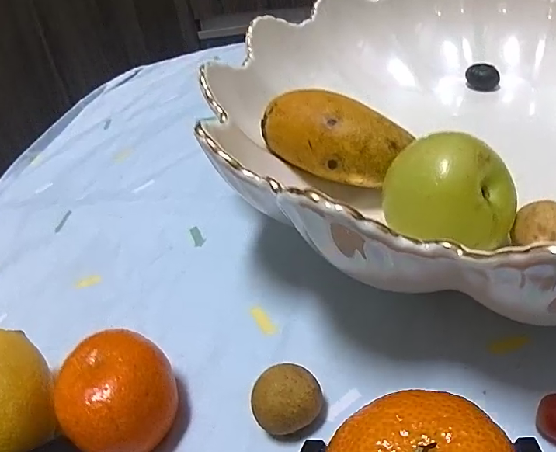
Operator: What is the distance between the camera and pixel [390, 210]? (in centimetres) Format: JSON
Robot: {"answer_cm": 16.2}
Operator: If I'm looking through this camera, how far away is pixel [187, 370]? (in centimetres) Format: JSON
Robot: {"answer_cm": 17.5}
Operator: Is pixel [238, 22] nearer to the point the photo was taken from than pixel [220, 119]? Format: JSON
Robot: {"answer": false}
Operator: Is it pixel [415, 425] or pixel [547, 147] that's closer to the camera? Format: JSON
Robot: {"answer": "pixel [415, 425]"}
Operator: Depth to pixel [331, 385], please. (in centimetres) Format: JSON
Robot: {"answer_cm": 15.5}
